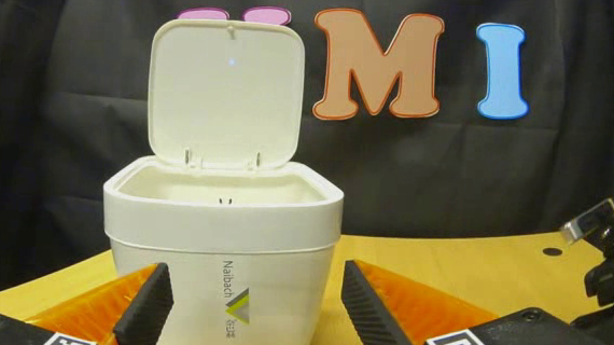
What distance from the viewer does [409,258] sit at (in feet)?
2.394

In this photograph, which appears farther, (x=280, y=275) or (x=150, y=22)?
(x=150, y=22)

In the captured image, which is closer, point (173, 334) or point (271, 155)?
point (173, 334)

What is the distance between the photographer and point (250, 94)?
1.313 ft

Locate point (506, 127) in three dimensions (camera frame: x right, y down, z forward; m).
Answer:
(0.554, -0.106, 0.821)

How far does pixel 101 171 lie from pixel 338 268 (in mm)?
699

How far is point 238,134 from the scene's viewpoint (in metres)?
0.419

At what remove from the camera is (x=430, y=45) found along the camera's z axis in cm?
77.2

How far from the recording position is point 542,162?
81.5 centimetres

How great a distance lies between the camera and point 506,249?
0.722 m

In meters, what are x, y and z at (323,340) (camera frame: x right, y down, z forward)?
(0.033, 0.277, 0.440)

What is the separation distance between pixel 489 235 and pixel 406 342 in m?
0.976

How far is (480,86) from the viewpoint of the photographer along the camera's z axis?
80.6 centimetres

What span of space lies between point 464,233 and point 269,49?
826mm

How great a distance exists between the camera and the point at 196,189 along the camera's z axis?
1.392 feet

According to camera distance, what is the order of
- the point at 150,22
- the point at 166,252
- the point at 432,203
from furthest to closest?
the point at 432,203 > the point at 150,22 > the point at 166,252

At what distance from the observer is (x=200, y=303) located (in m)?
0.260

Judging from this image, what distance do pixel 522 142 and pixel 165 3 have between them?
3.526 feet

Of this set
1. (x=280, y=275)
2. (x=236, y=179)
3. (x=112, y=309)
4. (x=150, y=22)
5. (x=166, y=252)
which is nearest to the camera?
(x=112, y=309)

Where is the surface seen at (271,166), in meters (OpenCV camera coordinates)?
(-0.045, -0.008, 0.446)

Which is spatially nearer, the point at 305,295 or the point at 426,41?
the point at 305,295

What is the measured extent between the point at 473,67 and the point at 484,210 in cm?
45.0

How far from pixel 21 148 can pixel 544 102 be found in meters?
1.436
